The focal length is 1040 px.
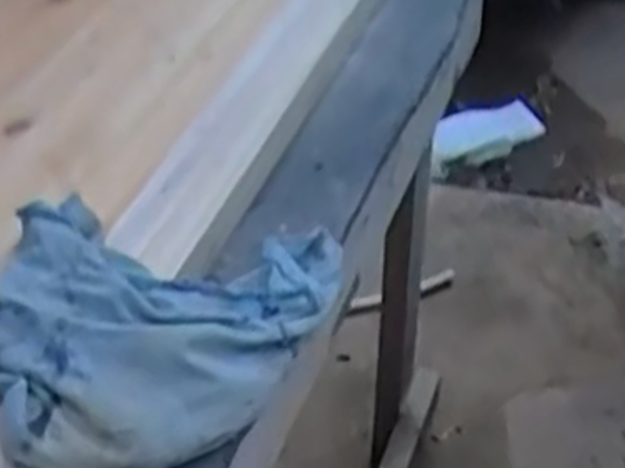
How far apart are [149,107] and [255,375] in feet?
1.26

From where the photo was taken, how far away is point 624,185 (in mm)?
2540

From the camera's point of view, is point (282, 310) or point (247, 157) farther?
point (247, 157)

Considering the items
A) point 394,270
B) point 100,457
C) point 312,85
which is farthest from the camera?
point 394,270

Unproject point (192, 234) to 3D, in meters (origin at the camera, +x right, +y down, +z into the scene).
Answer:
(-0.090, 0.000, 0.776)

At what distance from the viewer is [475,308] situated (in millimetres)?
2030

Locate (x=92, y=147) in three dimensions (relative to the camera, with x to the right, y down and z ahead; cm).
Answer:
(-20.4, -8.1, 95.3)

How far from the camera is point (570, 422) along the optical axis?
1801 mm

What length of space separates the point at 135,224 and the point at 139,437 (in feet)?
0.76

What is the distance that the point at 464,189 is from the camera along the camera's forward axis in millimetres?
2565

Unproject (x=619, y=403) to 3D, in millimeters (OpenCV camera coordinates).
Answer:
(538, 300, 1868)

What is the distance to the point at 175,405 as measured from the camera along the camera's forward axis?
62.6 cm

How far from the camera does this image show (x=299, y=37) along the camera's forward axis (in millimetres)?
1047

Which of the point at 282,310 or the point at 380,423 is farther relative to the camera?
the point at 380,423

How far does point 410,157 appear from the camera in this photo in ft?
3.43

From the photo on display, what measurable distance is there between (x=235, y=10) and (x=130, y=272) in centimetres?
53.5

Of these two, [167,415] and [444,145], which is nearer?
[167,415]

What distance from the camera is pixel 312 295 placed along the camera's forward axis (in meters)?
0.73

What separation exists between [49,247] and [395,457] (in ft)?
3.12

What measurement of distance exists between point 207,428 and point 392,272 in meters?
0.90

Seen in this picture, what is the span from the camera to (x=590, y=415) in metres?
1.82

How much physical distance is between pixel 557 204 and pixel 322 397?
31.42 inches

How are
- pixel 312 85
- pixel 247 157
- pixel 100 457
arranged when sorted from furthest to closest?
pixel 312 85 > pixel 247 157 > pixel 100 457
